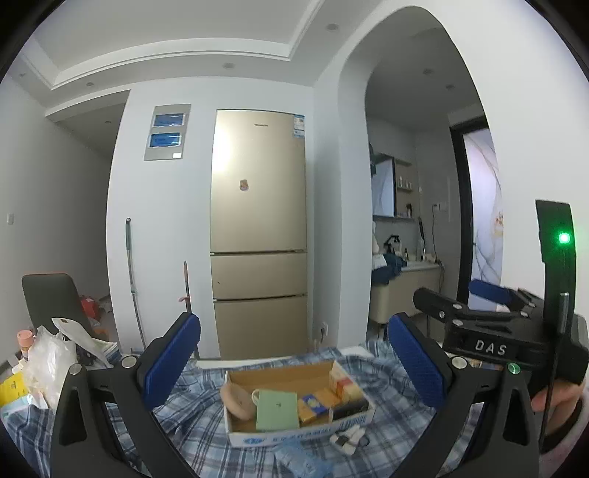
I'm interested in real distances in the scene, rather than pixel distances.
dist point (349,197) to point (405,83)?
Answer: roughly 1.18 m
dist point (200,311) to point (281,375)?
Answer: roughly 1.35 m
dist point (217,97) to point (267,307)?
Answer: roughly 1.68 m
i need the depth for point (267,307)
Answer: roughly 1.20 m
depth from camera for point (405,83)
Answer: roughly 1.33 m
